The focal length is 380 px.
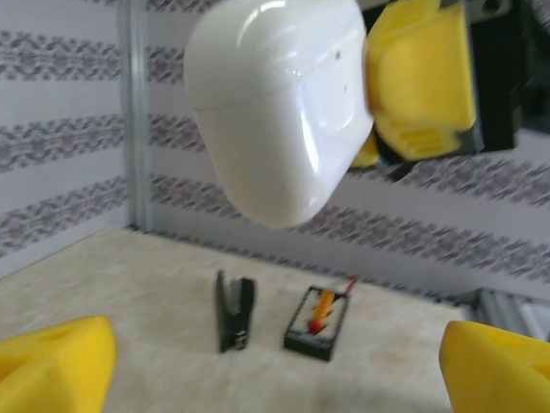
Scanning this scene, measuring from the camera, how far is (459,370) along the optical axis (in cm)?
8.2

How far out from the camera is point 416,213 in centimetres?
68.6

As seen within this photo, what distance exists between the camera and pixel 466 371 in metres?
0.08

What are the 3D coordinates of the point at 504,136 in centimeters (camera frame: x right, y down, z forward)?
(9.1, -2.8, 14.8)

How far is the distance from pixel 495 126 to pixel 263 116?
0.12 metres

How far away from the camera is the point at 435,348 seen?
524 mm

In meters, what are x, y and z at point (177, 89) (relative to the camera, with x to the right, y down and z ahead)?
(-0.199, -0.240, 0.767)

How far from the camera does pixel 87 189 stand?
0.74m

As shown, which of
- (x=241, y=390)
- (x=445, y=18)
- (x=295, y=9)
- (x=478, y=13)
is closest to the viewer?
(x=295, y=9)

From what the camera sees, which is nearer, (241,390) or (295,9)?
(295,9)

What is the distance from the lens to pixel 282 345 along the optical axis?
50.9 cm

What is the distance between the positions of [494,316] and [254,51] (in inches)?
27.08

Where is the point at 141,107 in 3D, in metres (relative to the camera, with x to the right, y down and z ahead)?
(-0.281, -0.209, 0.794)

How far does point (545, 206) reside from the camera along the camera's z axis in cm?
61.6

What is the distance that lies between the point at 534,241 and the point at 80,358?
0.74 m

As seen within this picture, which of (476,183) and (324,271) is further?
(324,271)

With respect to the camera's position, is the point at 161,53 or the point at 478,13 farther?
the point at 161,53

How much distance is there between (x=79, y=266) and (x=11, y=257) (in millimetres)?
102

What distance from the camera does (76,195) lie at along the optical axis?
0.71 metres

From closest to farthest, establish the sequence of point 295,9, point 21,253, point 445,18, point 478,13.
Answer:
point 295,9 < point 445,18 < point 478,13 < point 21,253

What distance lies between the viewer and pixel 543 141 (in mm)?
589

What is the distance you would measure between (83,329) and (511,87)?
0.16 metres

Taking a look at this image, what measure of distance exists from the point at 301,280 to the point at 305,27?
623 mm
